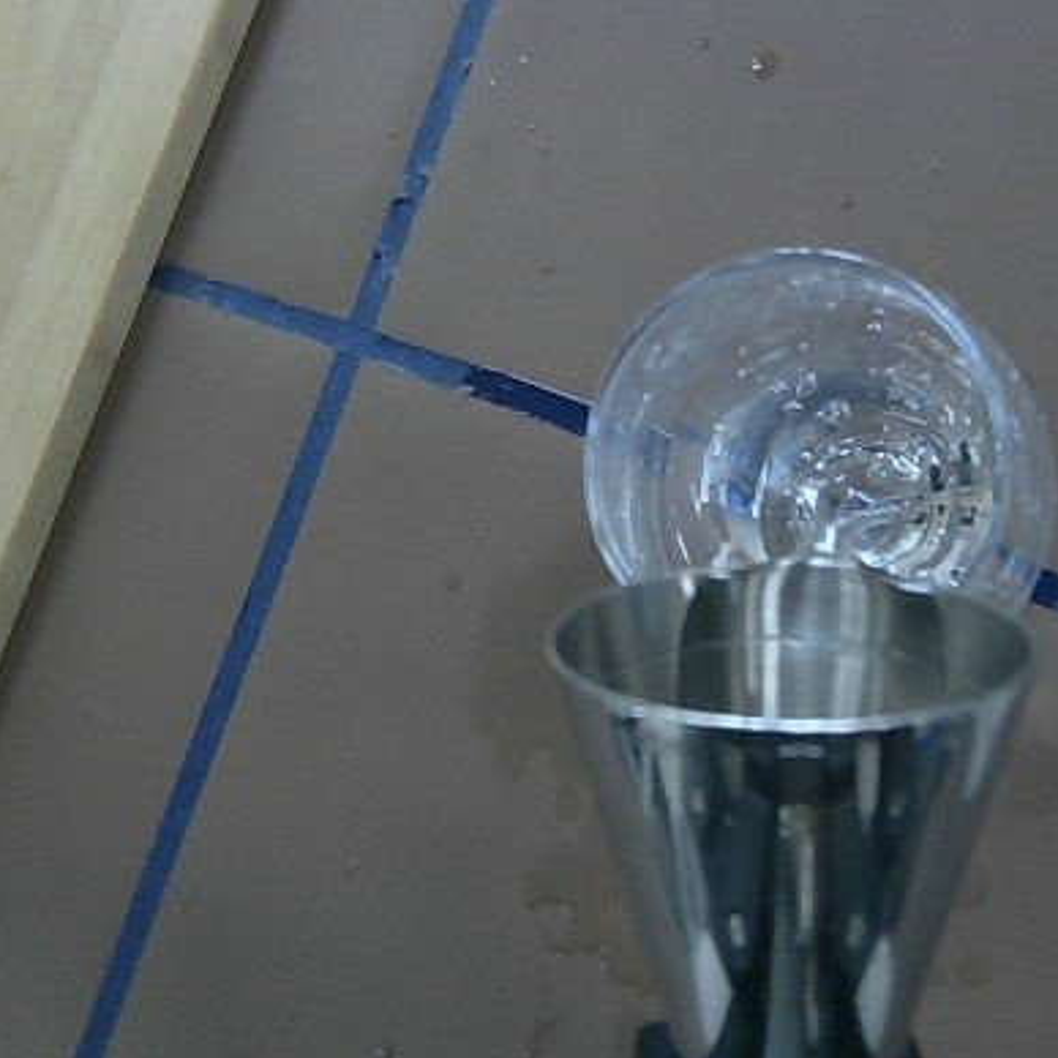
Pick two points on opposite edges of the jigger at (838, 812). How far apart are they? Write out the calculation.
True size ≈ 5.1 cm
Edge pixels: (601, 812), (983, 812)
Size in the image = 983 - 601 = 382 px
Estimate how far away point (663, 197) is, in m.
0.404
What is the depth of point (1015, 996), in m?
0.348
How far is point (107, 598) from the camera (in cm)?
43.3
